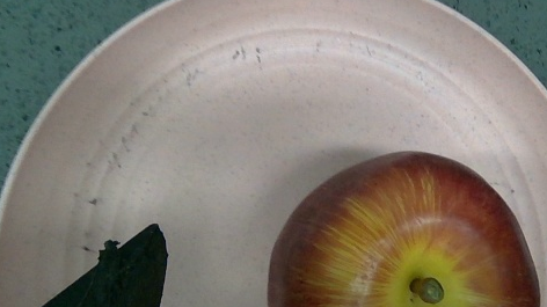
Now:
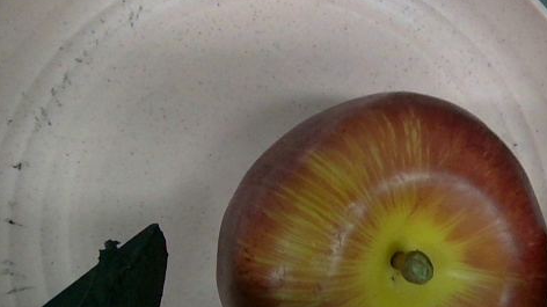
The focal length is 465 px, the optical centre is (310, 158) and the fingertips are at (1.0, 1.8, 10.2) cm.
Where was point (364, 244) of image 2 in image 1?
[391, 271]
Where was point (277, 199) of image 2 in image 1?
[324, 236]
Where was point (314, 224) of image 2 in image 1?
[353, 255]
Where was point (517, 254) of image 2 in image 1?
[508, 282]
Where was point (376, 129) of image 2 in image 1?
[400, 183]
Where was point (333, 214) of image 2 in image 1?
[368, 248]
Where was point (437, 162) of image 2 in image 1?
[447, 210]
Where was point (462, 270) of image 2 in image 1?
[466, 294]
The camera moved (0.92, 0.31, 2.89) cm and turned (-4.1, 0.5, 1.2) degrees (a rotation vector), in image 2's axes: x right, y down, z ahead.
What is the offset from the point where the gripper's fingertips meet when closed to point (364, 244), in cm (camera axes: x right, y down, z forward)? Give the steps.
In image 1: (391, 271)
Lens distortion: small
With the camera's turn undone = (391, 271) rotated by (4.1, -0.5, -1.2) degrees = (388, 235)
Parallax in x = 388 − 364 = 24 px
Pixels from centre = 388 − 310 = 78 px
Depth = (focal length × move right − pixels from centre × move ahead) ÷ parallax = (465 × 0.92 − 78 × 2.89) ÷ 24 = (427.8 − 225.42) ÷ 24 = 202.38 ÷ 24 = 8.4 cm
Right of the camera = (x − centre x) × depth ÷ focal length = (364 − 310) × 8.4 ÷ 465 = 1.0 cm
Down from the camera = (y − centre y) × depth ÷ focal length = (244 − 158) × 8.4 ÷ 465 = 1.6 cm
Offset = (right, down, depth) − fingertips = (1.0, 1.6, 8.4) − (1.0, 1.8, 10.2) = (0.0, -0.2, -1.8) cm
Would the fingertips close on that exact spot? maybe
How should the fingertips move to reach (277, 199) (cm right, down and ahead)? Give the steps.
In image 1: (324, 236)
Lens distortion: small
With the camera's turn undone = (324, 236) rotated by (4.1, -0.5, -1.2) degrees = (321, 202)
Parallax in x = 321 − 277 = 44 px
Pixels from centre = 321 − 310 = 11 px
Depth = (focal length × move right − pixels from centre × move ahead) ÷ parallax = (465 × 0.92 − 11 × 2.89) ÷ 44 = (427.8 − 31.79) ÷ 44 = 396.01 ÷ 44 = 9.0 cm
Right of the camera = (x − centre x) × depth ÷ focal length = (277 − 310) × 9.0 ÷ 465 = -0.6 cm
Down from the camera = (y − centre y) × depth ÷ focal length = (199 − 158) × 9.0 ÷ 465 = 0.8 cm
Offset = (right, down, depth) − fingertips = (-0.6, 0.8, 9.0) − (1.0, 1.8, 10.2) = (-1.6, -1.0, -1.2) cm
Would the fingertips close on that exact spot? maybe
